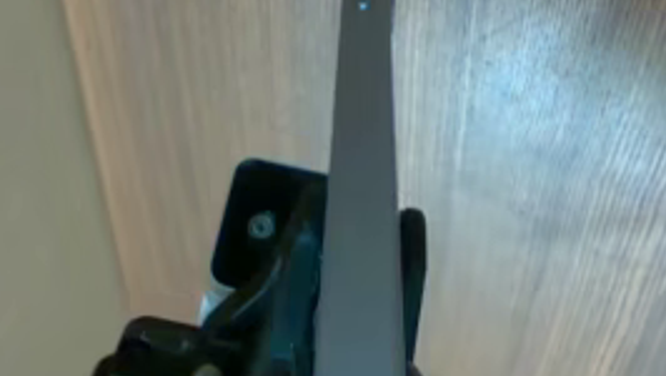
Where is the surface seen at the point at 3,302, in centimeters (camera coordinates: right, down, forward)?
(-23.3, 7.9, 58.9)

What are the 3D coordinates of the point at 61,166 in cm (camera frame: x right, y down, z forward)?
(-19.1, -1.6, 57.7)

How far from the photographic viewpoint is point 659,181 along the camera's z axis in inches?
12.76

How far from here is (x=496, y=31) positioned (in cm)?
32.7

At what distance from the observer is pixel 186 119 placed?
506 mm

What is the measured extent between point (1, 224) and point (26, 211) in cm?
1.9

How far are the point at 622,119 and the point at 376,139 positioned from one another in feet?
0.79

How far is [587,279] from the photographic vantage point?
0.38 m

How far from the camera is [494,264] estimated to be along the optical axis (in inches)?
16.34

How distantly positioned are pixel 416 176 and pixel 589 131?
0.340 feet

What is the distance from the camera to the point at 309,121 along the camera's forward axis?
1.427 feet

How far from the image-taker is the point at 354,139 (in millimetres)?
103

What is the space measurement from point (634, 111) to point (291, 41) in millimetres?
172

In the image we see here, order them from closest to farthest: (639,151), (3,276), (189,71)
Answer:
(639,151), (189,71), (3,276)

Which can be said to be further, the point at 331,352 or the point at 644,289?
the point at 644,289

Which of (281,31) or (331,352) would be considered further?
(281,31)

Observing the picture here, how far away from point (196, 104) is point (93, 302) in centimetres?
26.7

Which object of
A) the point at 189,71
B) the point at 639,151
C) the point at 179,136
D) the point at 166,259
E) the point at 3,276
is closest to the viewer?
the point at 639,151

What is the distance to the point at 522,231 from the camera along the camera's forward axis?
1.278 feet

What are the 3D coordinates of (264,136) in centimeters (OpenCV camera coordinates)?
(-3.9, -3.0, 46.7)

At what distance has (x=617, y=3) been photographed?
28.8cm

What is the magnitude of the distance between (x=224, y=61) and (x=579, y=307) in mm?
225

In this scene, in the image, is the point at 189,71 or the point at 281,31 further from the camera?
the point at 189,71
